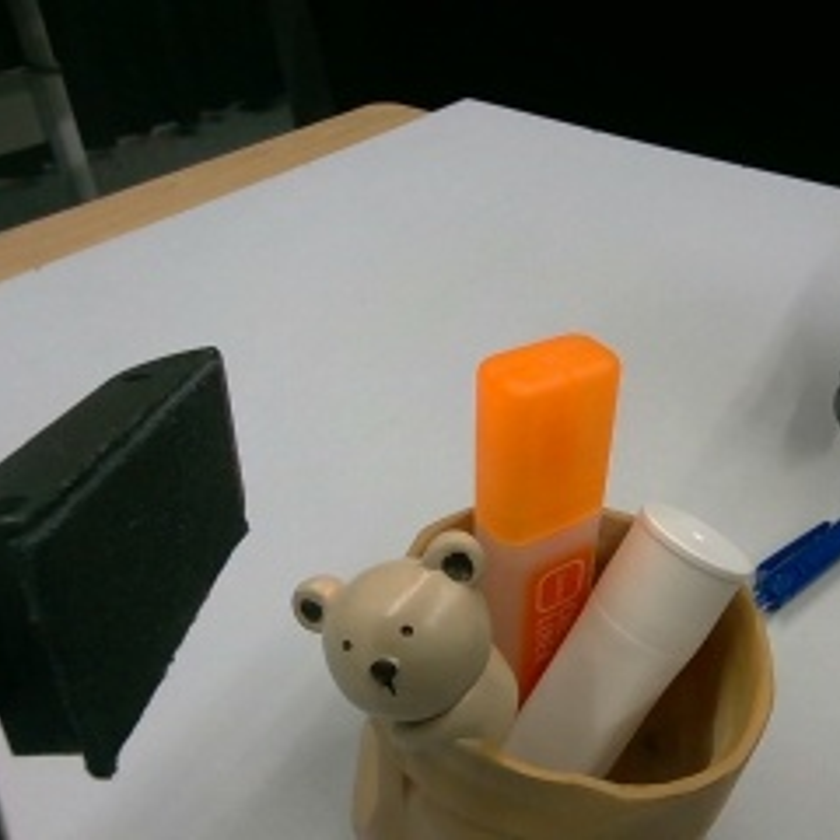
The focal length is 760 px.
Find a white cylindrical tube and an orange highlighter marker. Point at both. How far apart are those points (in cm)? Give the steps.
White cylindrical tube: at (628, 638), depth ~ 14.7 cm
Orange highlighter marker: at (547, 474), depth ~ 14.1 cm
Difference across the image ~ 3.6 cm
Depth difference = 14.7 - 14.1 = 0.6 cm
Distance = sqrt(difference across the image**2 + depth difference**2) = sqrt(3.6**2 + 0.6**2) = 3.6 cm
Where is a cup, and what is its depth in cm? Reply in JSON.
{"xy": [680, 736], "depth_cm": 17.6}
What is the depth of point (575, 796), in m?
0.12
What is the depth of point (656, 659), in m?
0.15
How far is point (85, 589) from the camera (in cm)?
6.7
